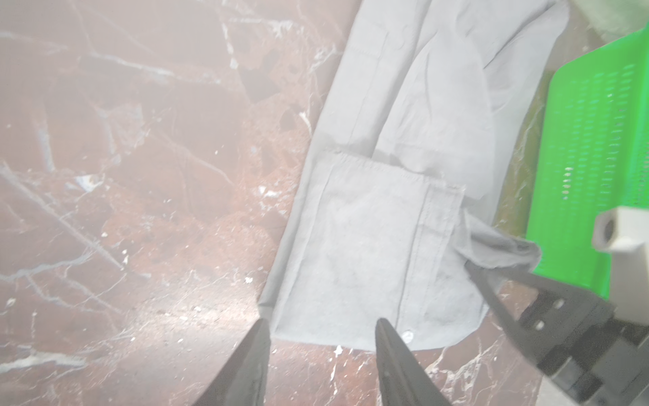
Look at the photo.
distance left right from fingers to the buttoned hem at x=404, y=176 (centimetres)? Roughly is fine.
right 7
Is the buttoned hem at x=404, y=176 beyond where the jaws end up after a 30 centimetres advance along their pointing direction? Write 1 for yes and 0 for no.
0
